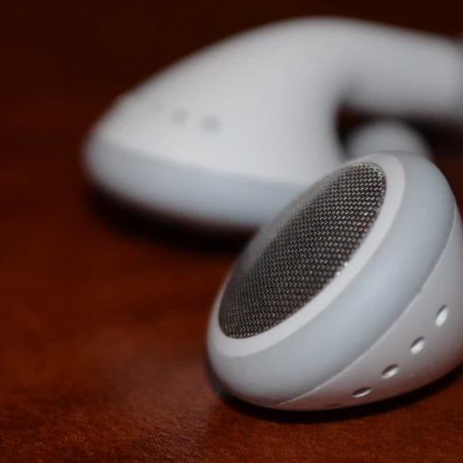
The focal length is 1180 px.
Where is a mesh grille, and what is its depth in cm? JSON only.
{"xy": [301, 250], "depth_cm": 6.6}
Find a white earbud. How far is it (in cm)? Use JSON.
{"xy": [349, 292], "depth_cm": 6.2}
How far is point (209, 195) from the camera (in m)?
0.080
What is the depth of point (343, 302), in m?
0.062
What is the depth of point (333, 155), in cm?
8.3
